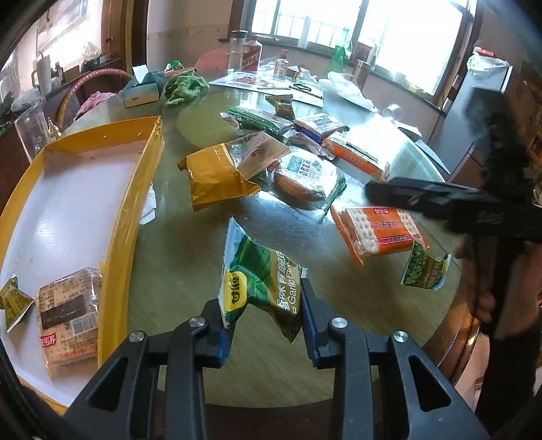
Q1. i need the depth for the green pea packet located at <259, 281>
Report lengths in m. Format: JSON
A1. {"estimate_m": 0.092}

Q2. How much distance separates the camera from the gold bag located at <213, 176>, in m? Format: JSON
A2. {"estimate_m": 0.188}

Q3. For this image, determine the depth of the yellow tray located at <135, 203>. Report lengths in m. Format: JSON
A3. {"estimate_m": 0.148}

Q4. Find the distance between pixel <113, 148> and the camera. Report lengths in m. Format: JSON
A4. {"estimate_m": 0.212}

